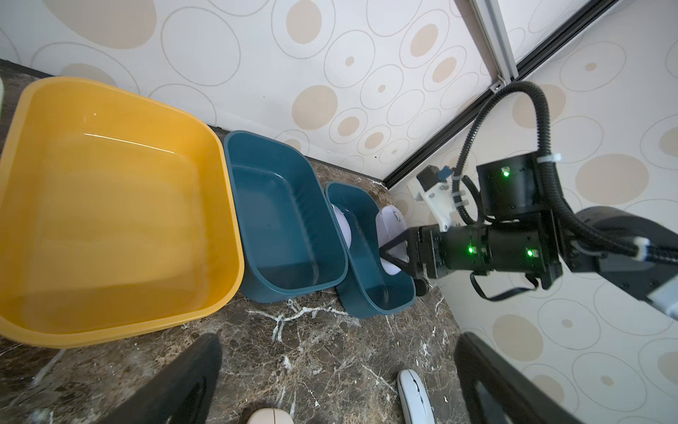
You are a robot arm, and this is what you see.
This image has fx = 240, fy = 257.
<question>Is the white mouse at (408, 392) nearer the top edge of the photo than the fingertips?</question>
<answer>no</answer>
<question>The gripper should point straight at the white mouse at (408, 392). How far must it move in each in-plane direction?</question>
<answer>4 inches right, 12 inches down</answer>
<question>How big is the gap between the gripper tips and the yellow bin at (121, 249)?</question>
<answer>10 inches</answer>
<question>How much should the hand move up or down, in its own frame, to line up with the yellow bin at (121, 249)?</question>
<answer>2 inches down</answer>
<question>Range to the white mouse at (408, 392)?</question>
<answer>14 inches</answer>
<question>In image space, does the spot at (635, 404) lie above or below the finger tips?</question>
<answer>below</answer>
